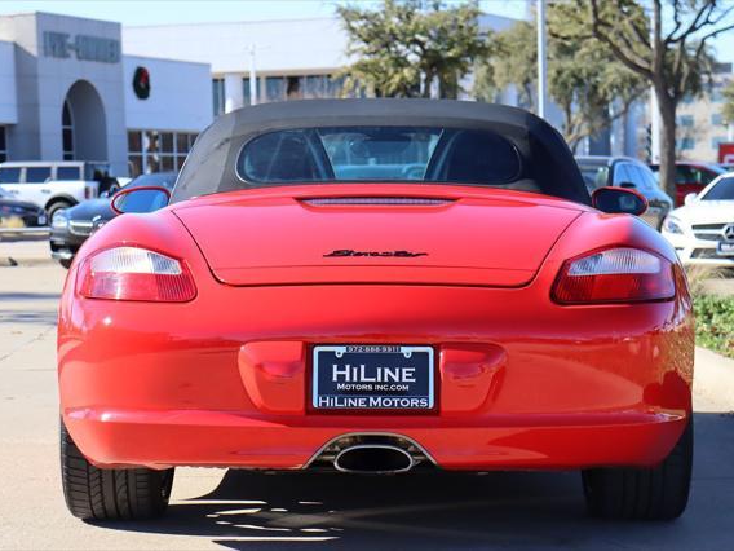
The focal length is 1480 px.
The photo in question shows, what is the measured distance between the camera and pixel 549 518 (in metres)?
5.32

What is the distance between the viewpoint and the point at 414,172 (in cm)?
749

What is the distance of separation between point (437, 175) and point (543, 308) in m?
1.32

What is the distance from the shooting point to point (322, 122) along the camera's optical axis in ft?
18.8

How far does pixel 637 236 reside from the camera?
4.65m

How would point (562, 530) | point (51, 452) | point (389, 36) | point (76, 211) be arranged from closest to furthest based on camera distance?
point (562, 530) < point (51, 452) < point (76, 211) < point (389, 36)

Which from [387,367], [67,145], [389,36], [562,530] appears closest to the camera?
[387,367]

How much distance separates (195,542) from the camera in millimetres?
4929

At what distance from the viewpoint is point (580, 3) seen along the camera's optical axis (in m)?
30.2

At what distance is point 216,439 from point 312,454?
0.29 m

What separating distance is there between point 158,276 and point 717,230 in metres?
13.0

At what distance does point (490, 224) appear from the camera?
15.3 feet

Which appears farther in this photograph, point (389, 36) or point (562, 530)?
point (389, 36)

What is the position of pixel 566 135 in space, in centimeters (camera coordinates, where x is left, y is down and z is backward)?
(-962, -676, -7120)

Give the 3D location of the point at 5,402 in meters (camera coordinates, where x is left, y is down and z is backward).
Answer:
(1.97, 0.69, -8.09)

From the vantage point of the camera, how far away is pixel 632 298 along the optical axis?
14.8ft

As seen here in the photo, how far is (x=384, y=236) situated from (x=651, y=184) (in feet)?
58.6

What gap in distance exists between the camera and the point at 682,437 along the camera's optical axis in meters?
4.84

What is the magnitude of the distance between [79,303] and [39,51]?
4616 cm

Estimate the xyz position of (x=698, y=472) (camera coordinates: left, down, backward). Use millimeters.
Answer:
(-1391, 827, -6194)

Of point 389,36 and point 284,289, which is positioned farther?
point 389,36

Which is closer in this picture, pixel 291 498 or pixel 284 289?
pixel 284 289

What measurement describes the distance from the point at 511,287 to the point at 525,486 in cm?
168
